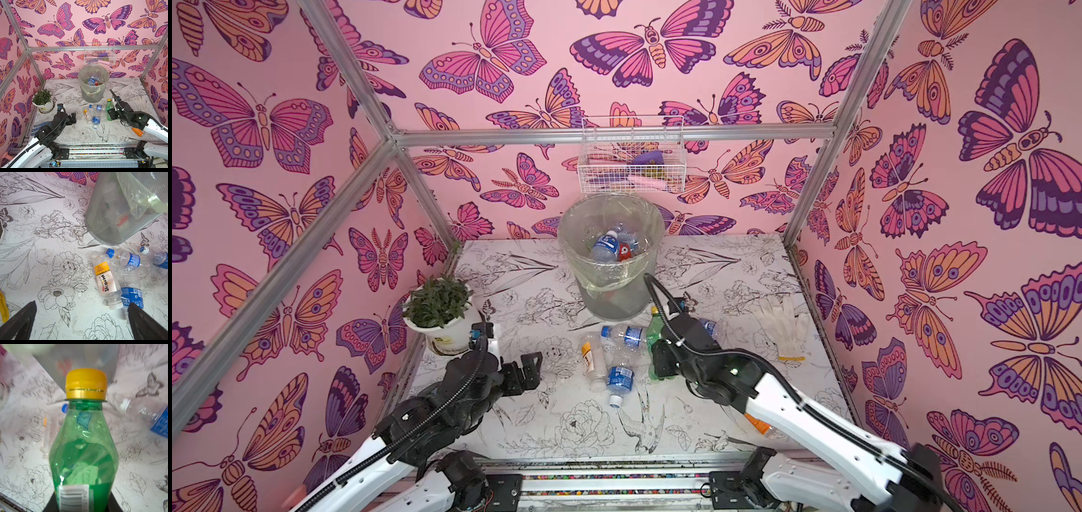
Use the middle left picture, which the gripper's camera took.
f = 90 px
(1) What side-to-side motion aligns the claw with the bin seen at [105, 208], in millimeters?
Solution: Right 70 mm.
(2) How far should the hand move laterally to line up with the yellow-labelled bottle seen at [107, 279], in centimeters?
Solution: Right 7.4 cm.
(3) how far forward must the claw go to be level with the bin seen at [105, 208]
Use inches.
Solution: 9.8 in.
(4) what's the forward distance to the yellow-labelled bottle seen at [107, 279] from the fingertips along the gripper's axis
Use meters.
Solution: 0.159 m.
